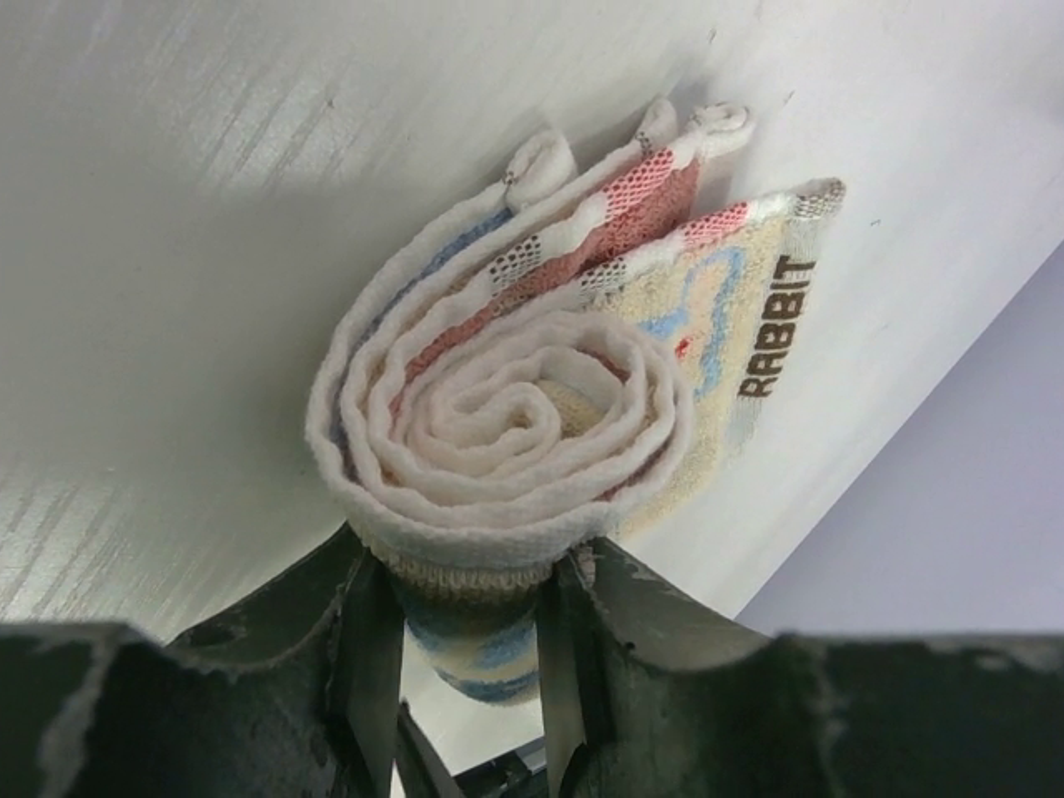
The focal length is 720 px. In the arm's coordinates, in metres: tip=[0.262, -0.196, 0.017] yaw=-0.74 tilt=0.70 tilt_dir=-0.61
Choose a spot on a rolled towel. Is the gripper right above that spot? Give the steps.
Rolled towel: pixel (511, 416)
Going straight down, the gripper lands at: (430, 454)
Offset right in the image ≈ -0.002 m
Offset up in the image ≈ 0.035 m
Image right, in the arm's axes = (cos(yaw), sin(yaw)) = (cos(-0.74), sin(-0.74)) = (0.738, -0.674)
Image up, in the arm's axes = (-sin(yaw), cos(yaw)) = (0.674, 0.738)
Move = offset right · image right + offset up · image up = -0.002 · (0.738, -0.674) + 0.035 · (0.674, 0.738) = (0.022, 0.027) m
New position = tip + move = (0.262, -0.196) + (0.022, 0.027) = (0.284, -0.169) m
Length of the move = √(0.022² + 0.027²) = 0.035 m
Lined up (within 0.02 m)? 0.035 ≥ 0.02, so no
